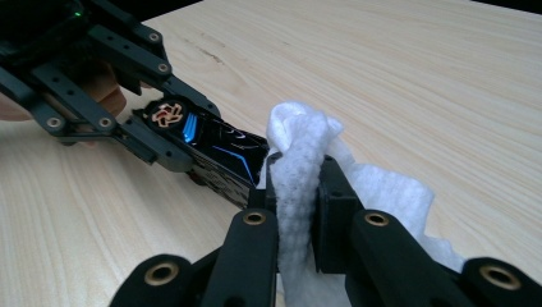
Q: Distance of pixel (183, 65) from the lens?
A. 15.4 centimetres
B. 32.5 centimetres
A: B
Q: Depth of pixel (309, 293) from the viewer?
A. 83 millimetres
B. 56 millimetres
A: A
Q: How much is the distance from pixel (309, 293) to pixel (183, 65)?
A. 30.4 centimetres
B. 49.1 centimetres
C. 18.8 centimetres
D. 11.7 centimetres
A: A
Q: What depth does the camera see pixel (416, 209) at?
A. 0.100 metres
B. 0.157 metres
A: A
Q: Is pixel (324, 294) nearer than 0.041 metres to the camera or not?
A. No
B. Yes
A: A
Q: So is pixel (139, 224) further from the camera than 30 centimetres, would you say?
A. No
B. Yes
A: A
